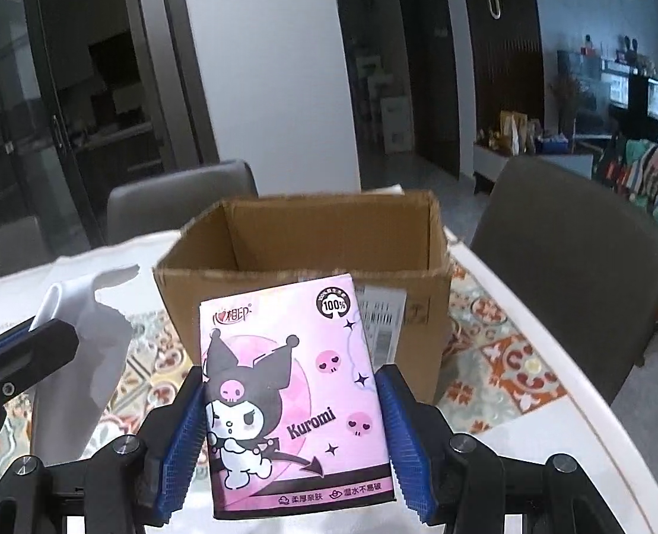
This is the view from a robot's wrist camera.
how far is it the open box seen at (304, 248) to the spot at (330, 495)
approx. 1.1 ft

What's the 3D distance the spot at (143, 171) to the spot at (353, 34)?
approx. 8.6 ft

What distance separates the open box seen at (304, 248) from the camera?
approx. 1.3 ft

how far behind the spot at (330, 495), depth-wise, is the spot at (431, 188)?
approx. 8.7 ft

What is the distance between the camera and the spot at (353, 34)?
approx. 11.1 ft

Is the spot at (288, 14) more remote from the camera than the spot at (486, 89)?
no

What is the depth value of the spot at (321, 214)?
approx. 1.2 ft

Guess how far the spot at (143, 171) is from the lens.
approx. 10.1 ft

